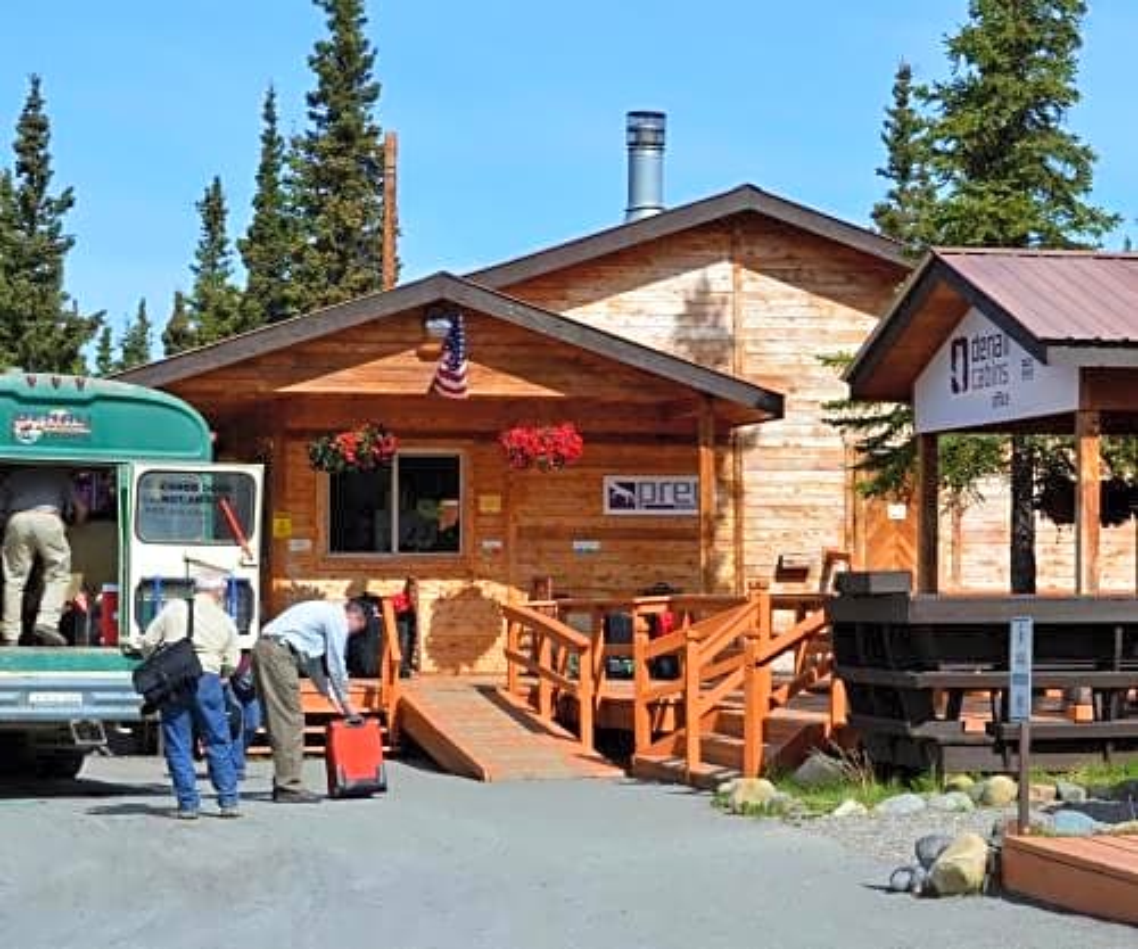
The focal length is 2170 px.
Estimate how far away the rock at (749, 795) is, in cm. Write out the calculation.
Endpoints: (727, 795), (779, 795)
Physical size: about 35.2 cm
Apparent size = 779 - 727 = 52 px
Depth = focal length * physical size / apparent size = 2170 * 35.2 / 52 = 1468.9 cm
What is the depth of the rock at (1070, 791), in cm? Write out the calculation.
Endpoints: (1054, 793), (1087, 792)
Physical size: about 20.3 cm
Apparent size = sqrt((1087 - 1054)^2 + (793 - 792)^2) = 33 px
Depth = focal length * physical size / apparent size = 2170 * 20.3 / 33 = 1334.9 cm
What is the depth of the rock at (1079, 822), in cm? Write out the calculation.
Endpoints: (1050, 824), (1102, 824)
Physical size: about 26.1 cm
Apparent size = 1102 - 1050 = 52 px
Depth = focal length * physical size / apparent size = 2170 * 26.1 / 52 = 1089.2 cm
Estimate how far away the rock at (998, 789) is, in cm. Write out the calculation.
Endpoints: (980, 791), (1017, 791)
Physical size: about 23.4 cm
Apparent size = 1017 - 980 = 37 px
Depth = focal length * physical size / apparent size = 2170 * 23.4 / 37 = 1372.4 cm
